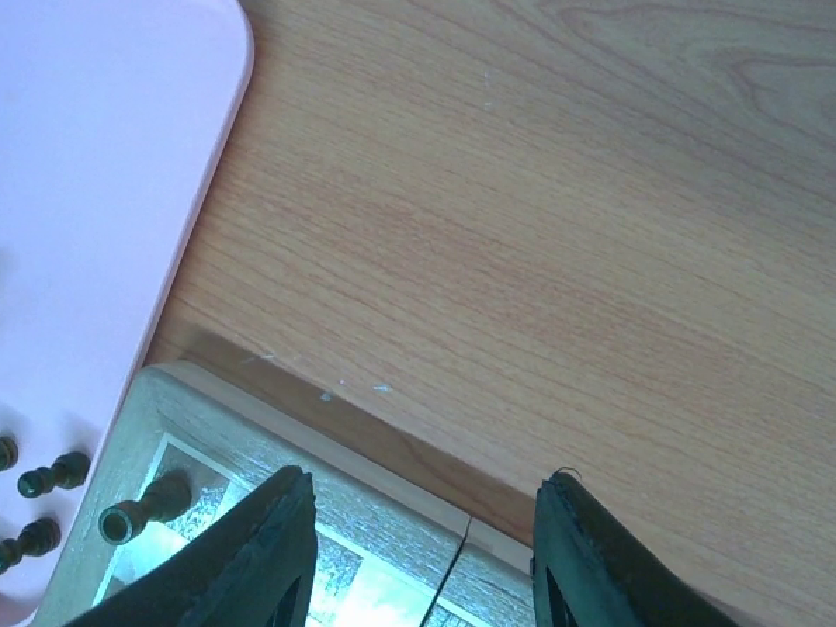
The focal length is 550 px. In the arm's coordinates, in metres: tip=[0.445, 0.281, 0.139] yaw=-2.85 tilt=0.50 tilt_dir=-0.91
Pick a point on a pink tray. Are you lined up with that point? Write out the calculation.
Pink tray: at (111, 73)
Going straight down, the gripper lands at: (492, 396)
Offset right in the image ≈ -0.169 m
Offset up in the image ≈ 0.139 m
Image right, in the arm's axes = (cos(yaw), sin(yaw)) = (cos(-2.85), sin(-2.85)) = (-0.958, -0.287)
Image up, in the arm's axes = (-sin(yaw), cos(yaw)) = (0.287, -0.958)
Move = offset right * image right + offset up * image up = -0.169 * (-0.958, -0.287) + 0.139 * (0.287, -0.958) = (0.202, -0.085) m
Target = tip + move = (0.445, 0.281) + (0.202, -0.085) = (0.647, 0.196) m
Distance to move = sqrt(0.202^2 + (-0.085)^2) = 0.219 m
Lined up (within 0.02 m)? 0.219 >= 0.02, so no
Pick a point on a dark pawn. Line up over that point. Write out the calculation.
Dark pawn: at (165, 499)
Going straight down, the gripper lands at: (492, 396)
Offset right in the image ≈ -0.119 m
Offset up in the image ≈ -0.038 m
Image right, in the arm's axes = (cos(yaw), sin(yaw)) = (cos(-2.85), sin(-2.85)) = (-0.958, -0.287)
Image up, in the arm's axes = (-sin(yaw), cos(yaw)) = (0.287, -0.958)
Move = offset right * image right + offset up * image up = -0.119 * (-0.958, -0.287) + (-0.038) * (0.287, -0.958) = (0.103, 0.071) m
Target = tip + move = (0.445, 0.281) + (0.103, 0.071) = (0.548, 0.352) m
Distance to move = sqrt(0.103^2 + 0.071^2) = 0.125 m
Already lined up (within 0.02 m)? 0.125 >= 0.02, so no
